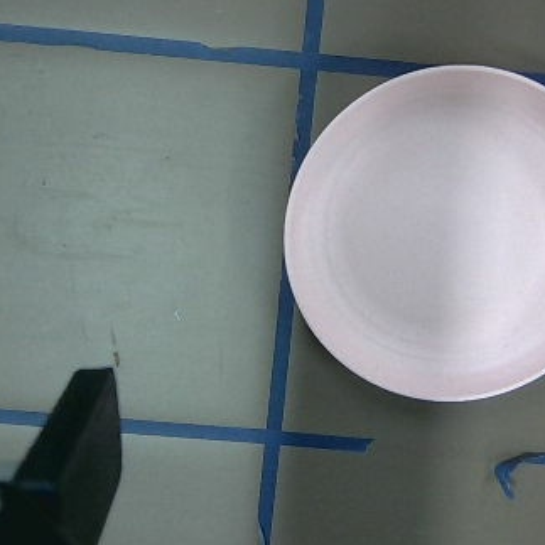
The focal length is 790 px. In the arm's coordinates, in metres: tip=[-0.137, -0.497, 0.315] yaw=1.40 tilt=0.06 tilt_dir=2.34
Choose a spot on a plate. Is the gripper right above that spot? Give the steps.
Plate: at (456, 211)
Spot straight below the gripper: (309, 182)
Offset right in the picture ≈ 0.088 m
Offset up in the picture ≈ -0.021 m
Picture right, in the arm's axes = (cos(yaw), sin(yaw)) = (cos(1.40), sin(1.40)) = (0.170, 0.985)
Picture up, in the arm's axes = (-sin(yaw), cos(yaw)) = (-0.985, 0.170)
Move = offset right * picture right + offset up * picture up = 0.088 * (0.170, 0.985) + (-0.021) * (-0.985, 0.170) = (0.036, 0.083) m
New position = tip + move = (-0.137, -0.497) + (0.036, 0.083) = (-0.101, -0.414) m
Distance to move = sqrt(0.036^2 + 0.083^2) = 0.090 m
Lined up (within 0.02 m)? 0.090 >= 0.02, so no
